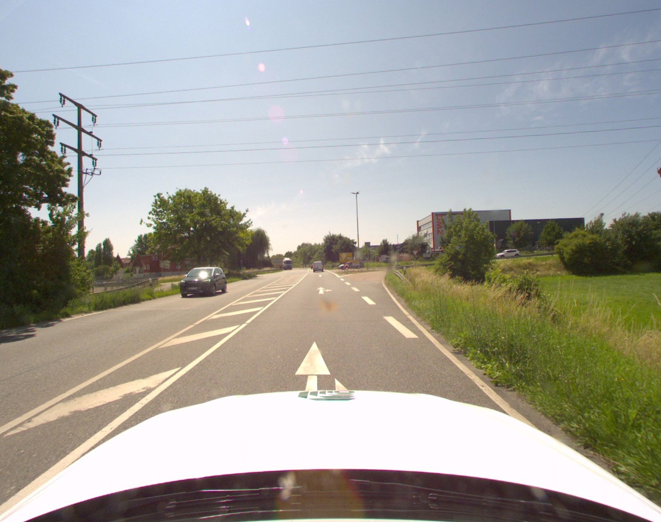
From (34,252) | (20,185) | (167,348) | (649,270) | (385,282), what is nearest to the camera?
(167,348)

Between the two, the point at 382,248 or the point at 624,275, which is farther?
the point at 382,248

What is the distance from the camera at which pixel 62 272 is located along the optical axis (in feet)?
44.2

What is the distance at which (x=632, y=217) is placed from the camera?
5057 centimetres

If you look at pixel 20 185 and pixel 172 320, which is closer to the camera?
pixel 172 320

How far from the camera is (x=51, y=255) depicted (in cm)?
1330

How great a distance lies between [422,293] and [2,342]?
11902 mm

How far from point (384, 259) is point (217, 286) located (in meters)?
61.3

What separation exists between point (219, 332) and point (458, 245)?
41307 millimetres

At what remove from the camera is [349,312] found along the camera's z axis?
1069 centimetres

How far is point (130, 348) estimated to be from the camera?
251 inches

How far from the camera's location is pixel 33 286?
12011 millimetres

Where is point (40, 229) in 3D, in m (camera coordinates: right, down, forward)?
(-11.19, -1.20, 12.98)

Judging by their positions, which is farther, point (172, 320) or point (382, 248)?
point (382, 248)

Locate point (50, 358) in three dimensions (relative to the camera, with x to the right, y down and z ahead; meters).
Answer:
(-4.74, 1.63, 5.71)

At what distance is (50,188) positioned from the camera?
1166 centimetres

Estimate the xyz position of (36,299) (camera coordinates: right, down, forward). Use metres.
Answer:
(-10.44, 1.35, 11.97)

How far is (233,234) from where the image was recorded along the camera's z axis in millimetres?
45822

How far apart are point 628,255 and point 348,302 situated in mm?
57242

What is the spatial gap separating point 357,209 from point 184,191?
28.3 meters

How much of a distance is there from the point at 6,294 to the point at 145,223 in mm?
34611

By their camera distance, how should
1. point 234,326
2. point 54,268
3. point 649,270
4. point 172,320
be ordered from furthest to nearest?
point 649,270 → point 54,268 → point 172,320 → point 234,326

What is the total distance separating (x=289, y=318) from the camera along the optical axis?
32.2 feet
